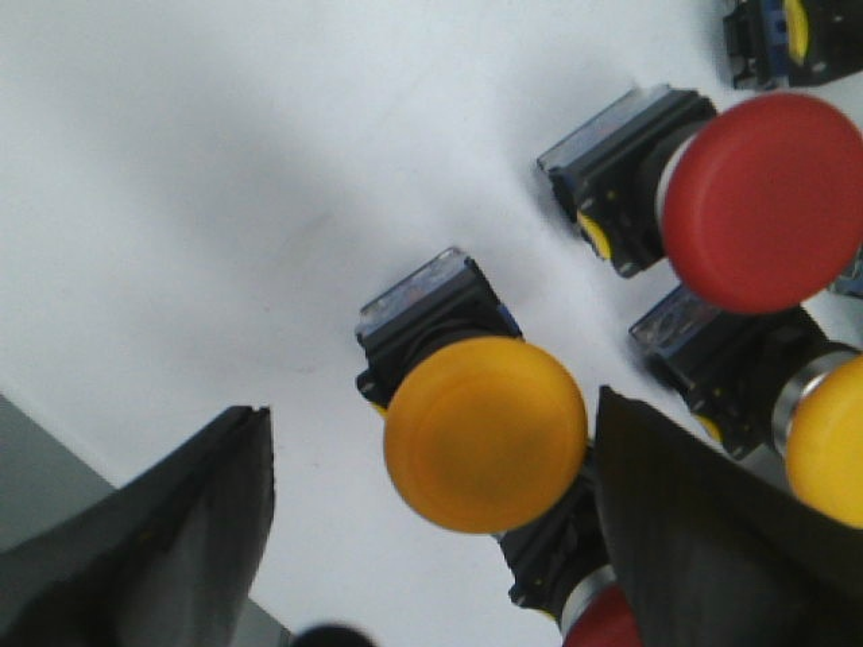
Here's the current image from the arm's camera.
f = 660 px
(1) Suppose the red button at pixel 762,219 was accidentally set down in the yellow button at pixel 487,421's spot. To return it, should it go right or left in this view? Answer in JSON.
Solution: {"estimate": "right"}
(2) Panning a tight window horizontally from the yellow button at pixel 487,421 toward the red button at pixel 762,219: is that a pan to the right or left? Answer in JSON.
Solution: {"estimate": "right"}
